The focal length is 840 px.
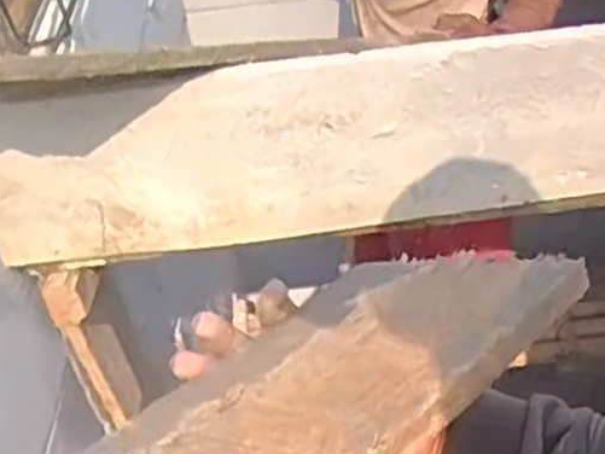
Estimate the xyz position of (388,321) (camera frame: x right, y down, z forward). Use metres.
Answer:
(0.047, 0.052, 0.461)

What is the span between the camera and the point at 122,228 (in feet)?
2.679

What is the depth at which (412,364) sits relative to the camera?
40.2 cm

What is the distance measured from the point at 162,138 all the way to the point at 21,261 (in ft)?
0.671

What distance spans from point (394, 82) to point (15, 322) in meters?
0.449

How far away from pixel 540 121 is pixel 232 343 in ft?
1.363

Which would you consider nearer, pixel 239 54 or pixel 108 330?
pixel 239 54

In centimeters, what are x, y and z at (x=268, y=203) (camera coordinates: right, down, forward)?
(-3.1, -2.2, 80.6)

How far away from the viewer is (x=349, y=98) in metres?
0.739

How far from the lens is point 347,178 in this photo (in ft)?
2.610

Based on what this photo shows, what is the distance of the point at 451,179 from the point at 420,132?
6.4 cm

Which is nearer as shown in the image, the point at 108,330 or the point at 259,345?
the point at 259,345

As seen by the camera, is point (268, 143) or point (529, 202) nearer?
point (268, 143)

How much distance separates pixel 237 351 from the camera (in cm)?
49.7

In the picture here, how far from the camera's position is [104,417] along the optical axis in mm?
1053

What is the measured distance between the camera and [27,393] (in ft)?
2.828

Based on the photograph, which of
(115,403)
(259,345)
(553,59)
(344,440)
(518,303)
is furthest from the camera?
(115,403)

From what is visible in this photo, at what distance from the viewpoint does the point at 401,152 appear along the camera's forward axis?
0.787 meters

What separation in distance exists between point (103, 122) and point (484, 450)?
438 mm

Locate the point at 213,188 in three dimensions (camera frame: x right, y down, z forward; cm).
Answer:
(-8.2, -3.5, 78.9)

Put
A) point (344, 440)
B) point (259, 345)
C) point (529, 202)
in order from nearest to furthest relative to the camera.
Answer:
point (344, 440) → point (259, 345) → point (529, 202)

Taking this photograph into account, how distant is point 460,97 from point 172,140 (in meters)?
0.258

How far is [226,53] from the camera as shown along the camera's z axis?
0.732m
